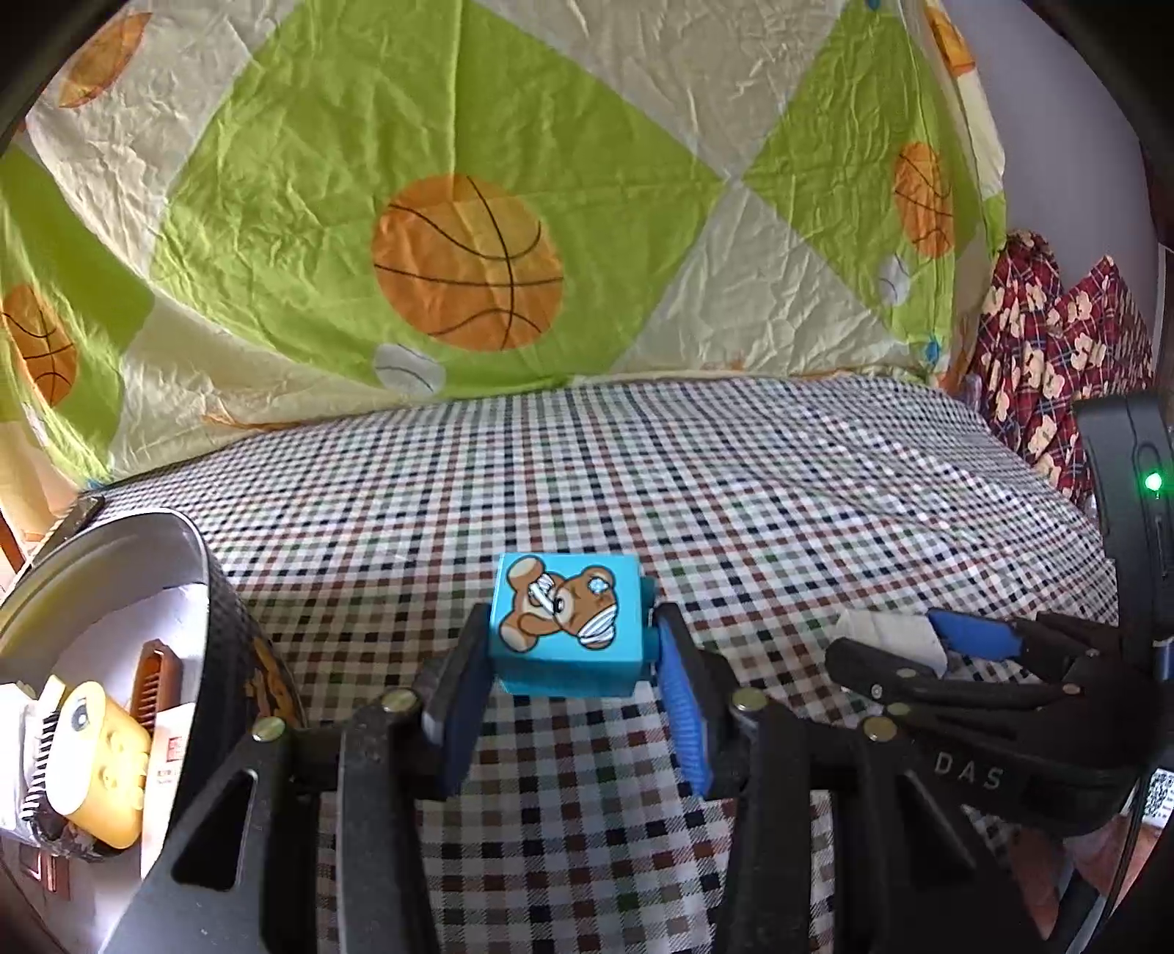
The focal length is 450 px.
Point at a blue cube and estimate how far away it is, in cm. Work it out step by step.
Position in the image: (561, 623)
Endpoints: (490, 623), (647, 626)
Size in pixels = √((647 - 490)² + (626 - 623)²) = 157 px
Real size ≈ 3.9 cm
Depth = focal length · real size / size in pixels = 450 · 3.9 / 157 = 11.2 cm
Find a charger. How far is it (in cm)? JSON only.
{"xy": [902, 629], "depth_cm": 15.2}
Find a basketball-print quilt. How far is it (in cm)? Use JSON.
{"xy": [469, 263], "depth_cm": 31.7}
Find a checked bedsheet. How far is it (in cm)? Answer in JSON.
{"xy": [661, 477], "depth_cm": 29.4}
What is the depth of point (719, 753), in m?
0.066
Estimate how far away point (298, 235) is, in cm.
26.0
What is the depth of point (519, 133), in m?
0.259
